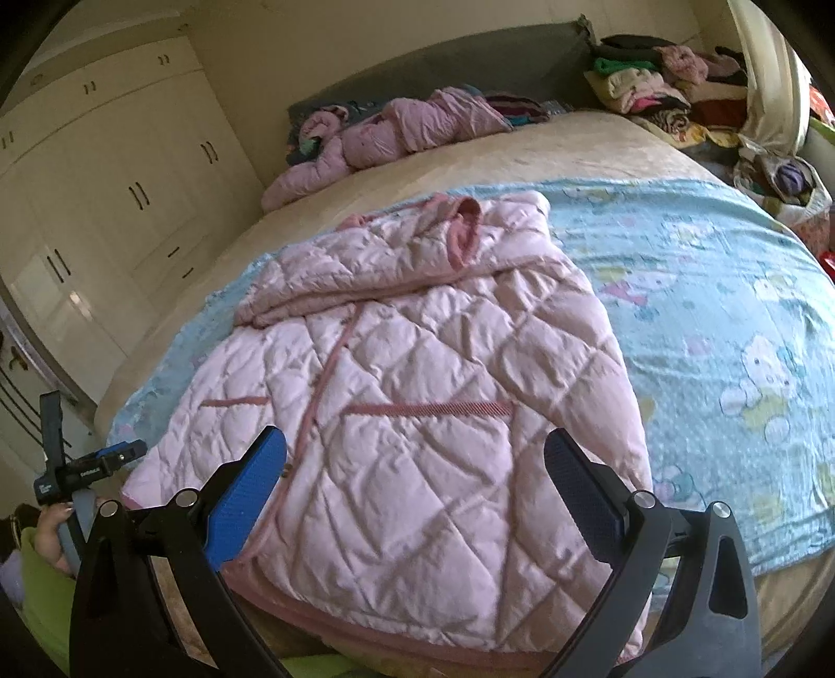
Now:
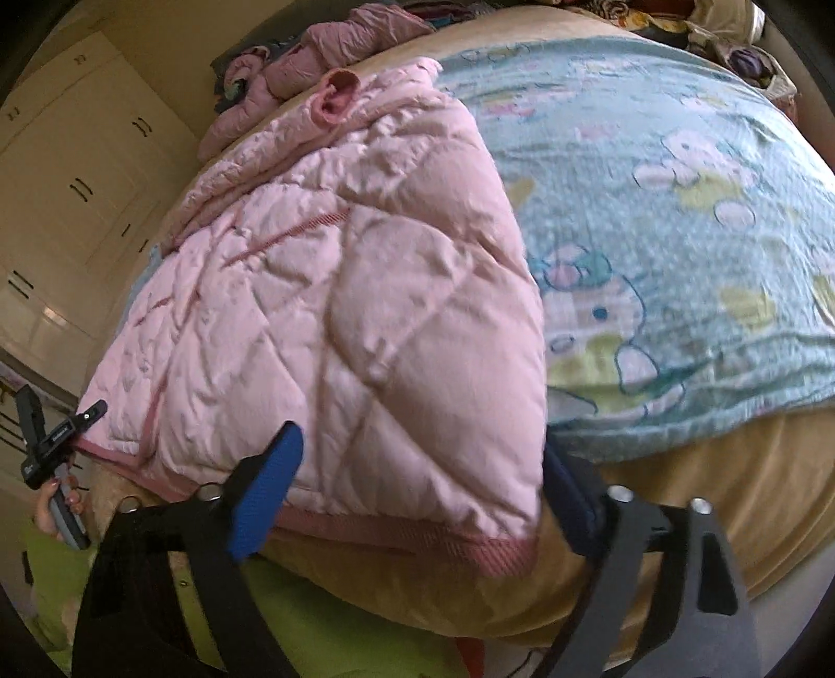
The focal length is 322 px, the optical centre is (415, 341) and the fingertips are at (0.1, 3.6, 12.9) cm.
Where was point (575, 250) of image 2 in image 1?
[674, 470]
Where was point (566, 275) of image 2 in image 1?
[666, 490]
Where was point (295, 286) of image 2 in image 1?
[473, 479]
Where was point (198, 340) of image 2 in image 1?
[339, 489]
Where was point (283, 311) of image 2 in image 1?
[463, 502]
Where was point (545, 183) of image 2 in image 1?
[662, 405]
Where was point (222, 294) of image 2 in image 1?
[369, 450]
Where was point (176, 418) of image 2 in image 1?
[318, 561]
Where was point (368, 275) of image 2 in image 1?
[555, 496]
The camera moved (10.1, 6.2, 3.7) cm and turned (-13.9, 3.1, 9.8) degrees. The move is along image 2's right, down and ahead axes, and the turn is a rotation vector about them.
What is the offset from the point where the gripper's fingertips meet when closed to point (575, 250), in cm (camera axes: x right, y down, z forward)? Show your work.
In image 1: (674, 470)
Lens distortion: too large to triangulate
Depth by eye ≈ 13.8 cm
Right of the camera ≈ 7.8 cm
Down from the camera ≈ -4.5 cm
Offset = (right, down, depth) − fingertips = (7.8, -4.5, 13.8) − (0.1, 3.6, 12.9) = (7.7, -8.1, 0.9) cm
Would closing now pinch that exact spot? no
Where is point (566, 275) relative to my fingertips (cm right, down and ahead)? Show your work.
In image 1: (666, 490)
Lens distortion: too large to triangulate
Depth by eye ≈ 13.5 cm
Right of the camera ≈ 7.0 cm
Down from the camera ≈ -3.1 cm
Offset = (right, down, depth) − fingertips = (7.0, -3.1, 13.5) − (0.1, 3.6, 12.9) = (6.9, -6.7, 0.6) cm
Would closing now pinch that exact spot? no
